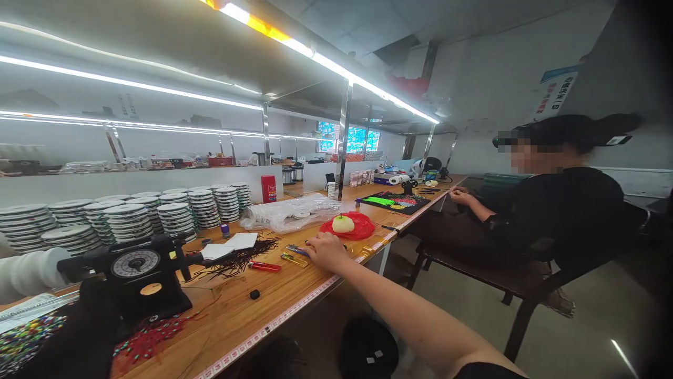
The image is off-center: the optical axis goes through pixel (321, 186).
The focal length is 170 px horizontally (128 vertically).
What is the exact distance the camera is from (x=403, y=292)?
0.286 m

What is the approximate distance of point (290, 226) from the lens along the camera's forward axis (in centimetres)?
55.5

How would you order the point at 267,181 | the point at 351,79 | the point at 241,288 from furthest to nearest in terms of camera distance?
the point at 267,181 > the point at 351,79 > the point at 241,288

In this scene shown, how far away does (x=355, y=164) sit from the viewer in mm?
1608

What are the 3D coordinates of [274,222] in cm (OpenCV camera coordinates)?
(-15.3, 15.7, 54.2)

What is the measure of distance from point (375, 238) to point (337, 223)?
0.466ft

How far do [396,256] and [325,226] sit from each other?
1.067 m

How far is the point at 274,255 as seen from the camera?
444mm

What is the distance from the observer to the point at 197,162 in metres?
2.601

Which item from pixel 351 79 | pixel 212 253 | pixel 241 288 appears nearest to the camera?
pixel 241 288

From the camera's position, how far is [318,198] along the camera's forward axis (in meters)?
0.758

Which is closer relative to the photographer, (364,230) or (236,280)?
(236,280)

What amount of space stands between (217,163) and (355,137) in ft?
10.318

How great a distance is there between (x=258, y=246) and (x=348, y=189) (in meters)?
1.218

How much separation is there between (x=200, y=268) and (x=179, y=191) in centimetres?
37.8

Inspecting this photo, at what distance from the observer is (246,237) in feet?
1.690

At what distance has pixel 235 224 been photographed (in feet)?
1.932

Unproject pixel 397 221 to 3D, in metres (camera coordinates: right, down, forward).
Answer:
(0.321, 0.192, 0.689)

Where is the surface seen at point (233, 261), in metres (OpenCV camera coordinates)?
(-0.220, 0.251, 0.416)

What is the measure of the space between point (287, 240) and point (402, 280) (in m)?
1.068

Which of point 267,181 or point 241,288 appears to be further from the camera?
point 267,181

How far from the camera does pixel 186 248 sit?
48.0 centimetres

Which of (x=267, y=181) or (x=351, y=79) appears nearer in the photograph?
(x=351, y=79)
